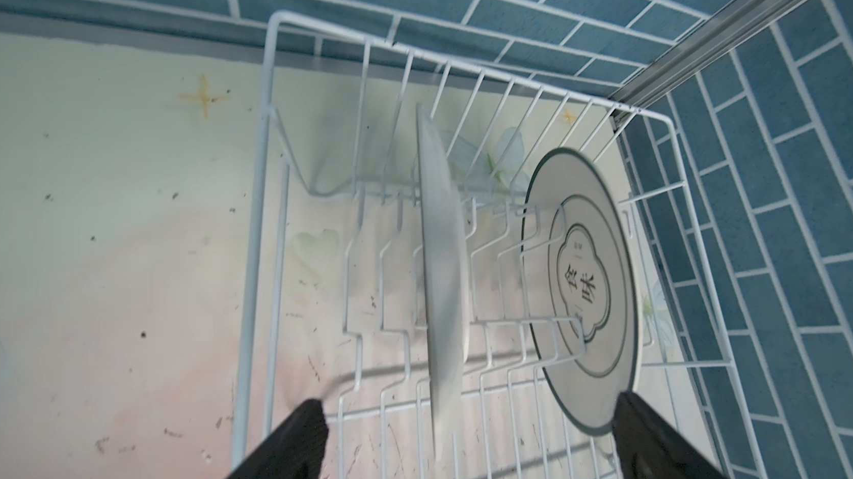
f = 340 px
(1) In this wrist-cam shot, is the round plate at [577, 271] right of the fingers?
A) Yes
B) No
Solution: A
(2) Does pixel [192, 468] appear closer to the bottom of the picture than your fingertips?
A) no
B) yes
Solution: B
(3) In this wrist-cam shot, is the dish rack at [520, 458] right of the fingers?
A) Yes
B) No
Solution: A
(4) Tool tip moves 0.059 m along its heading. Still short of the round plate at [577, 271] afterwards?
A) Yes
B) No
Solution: A
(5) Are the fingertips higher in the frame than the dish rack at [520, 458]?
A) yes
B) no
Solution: A
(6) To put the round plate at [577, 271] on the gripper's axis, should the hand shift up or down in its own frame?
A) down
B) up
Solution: A
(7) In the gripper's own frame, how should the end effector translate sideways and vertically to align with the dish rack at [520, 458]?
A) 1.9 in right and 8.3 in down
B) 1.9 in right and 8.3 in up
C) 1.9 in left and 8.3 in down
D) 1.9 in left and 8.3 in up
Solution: A
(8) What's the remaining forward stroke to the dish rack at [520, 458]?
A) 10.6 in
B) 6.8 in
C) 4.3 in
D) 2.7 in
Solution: C
